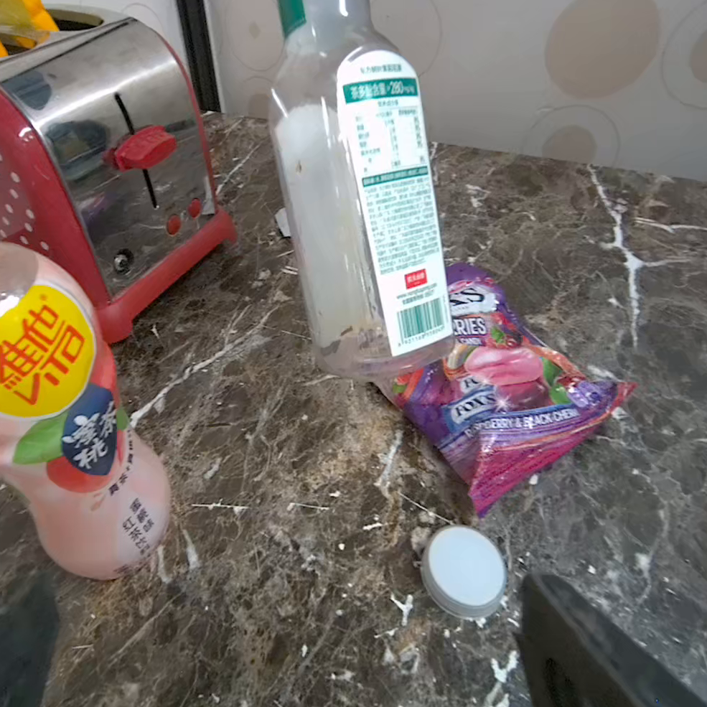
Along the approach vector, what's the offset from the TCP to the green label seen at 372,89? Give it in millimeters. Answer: 157 millimeters
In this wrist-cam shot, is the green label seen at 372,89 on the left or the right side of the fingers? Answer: right
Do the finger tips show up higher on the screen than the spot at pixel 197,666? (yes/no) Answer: yes
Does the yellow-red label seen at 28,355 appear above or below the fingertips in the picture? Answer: above
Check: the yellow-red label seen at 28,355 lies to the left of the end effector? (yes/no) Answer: yes
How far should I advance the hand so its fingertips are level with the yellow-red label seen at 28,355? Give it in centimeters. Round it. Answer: 8 centimeters
